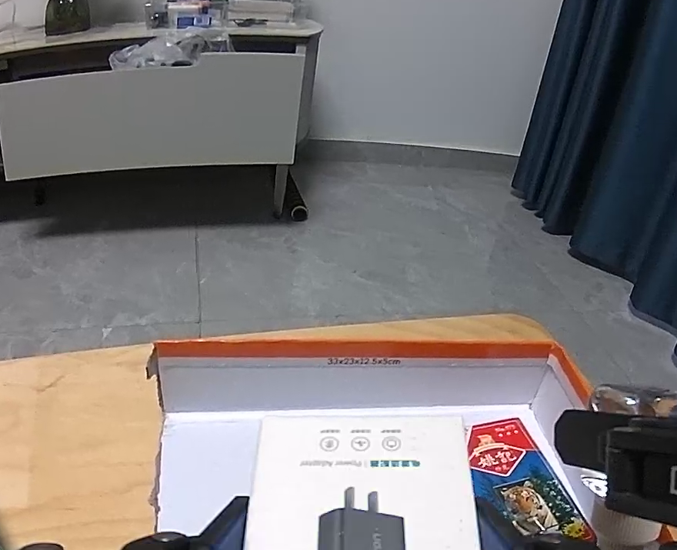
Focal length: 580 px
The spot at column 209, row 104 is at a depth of 105.8 cm.
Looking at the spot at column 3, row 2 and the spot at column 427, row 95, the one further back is the spot at column 427, row 95.
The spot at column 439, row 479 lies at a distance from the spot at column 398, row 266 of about 111.4 cm.
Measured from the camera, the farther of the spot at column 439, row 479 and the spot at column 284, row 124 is the spot at column 284, row 124.
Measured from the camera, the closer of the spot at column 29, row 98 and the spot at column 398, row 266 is the spot at column 29, row 98.
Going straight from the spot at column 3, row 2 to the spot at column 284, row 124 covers 86.3 cm.
